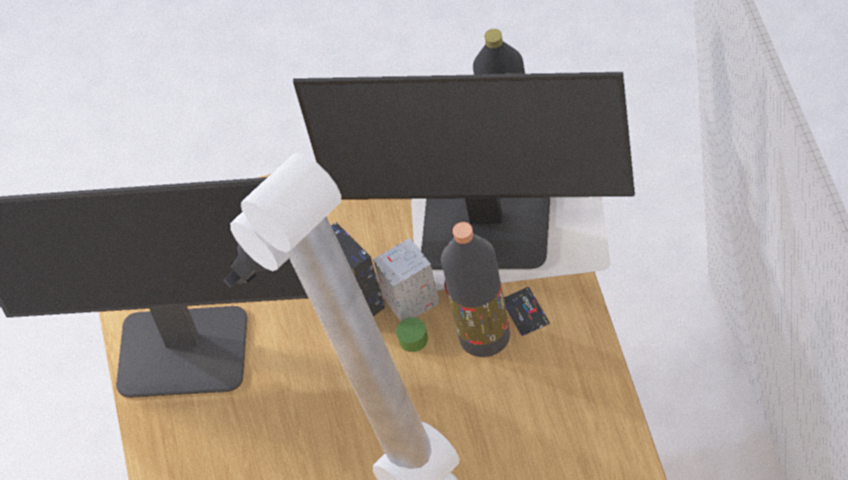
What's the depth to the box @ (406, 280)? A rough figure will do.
367 cm
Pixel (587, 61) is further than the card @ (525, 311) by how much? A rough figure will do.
123 cm
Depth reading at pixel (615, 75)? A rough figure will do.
346 cm
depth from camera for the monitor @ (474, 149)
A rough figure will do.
365 cm
